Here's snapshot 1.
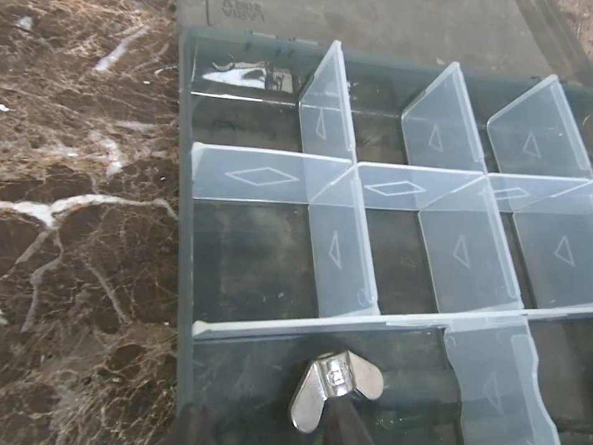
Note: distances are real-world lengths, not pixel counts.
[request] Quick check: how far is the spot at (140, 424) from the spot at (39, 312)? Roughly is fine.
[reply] about 6 cm
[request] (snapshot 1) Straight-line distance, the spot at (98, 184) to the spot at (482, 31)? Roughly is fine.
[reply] about 31 cm
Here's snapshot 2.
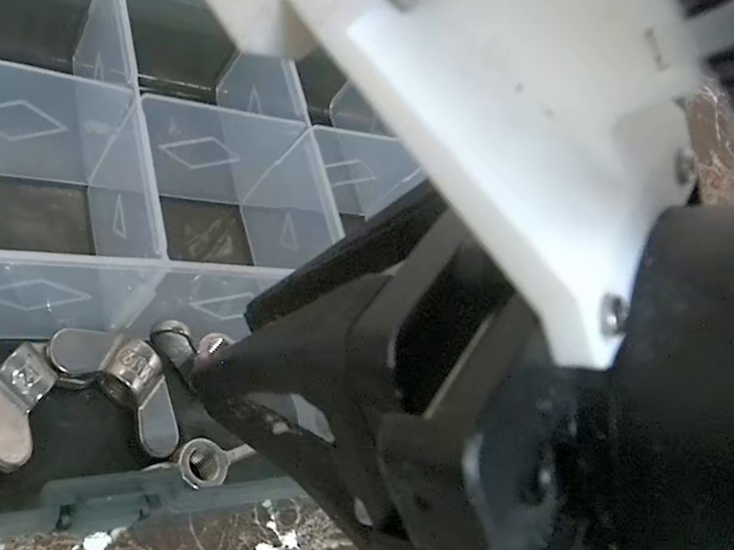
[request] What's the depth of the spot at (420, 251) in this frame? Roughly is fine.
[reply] about 13 cm
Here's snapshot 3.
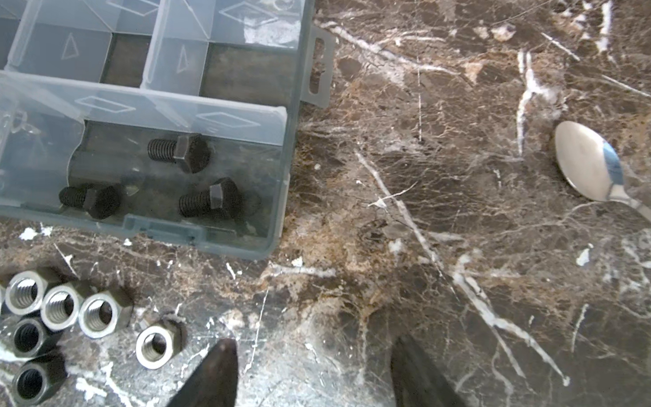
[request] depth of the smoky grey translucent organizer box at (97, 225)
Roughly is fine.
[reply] about 14 cm
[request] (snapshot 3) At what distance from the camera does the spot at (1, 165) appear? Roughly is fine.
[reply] about 15 cm
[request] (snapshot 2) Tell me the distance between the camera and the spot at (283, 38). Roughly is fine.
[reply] about 11 cm
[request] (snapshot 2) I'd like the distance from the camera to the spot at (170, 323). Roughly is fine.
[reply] about 23 cm
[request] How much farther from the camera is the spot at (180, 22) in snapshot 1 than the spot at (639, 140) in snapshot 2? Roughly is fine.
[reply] 13 cm
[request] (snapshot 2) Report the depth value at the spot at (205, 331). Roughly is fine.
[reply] about 25 cm
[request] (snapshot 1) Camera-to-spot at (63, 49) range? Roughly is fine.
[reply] about 22 cm
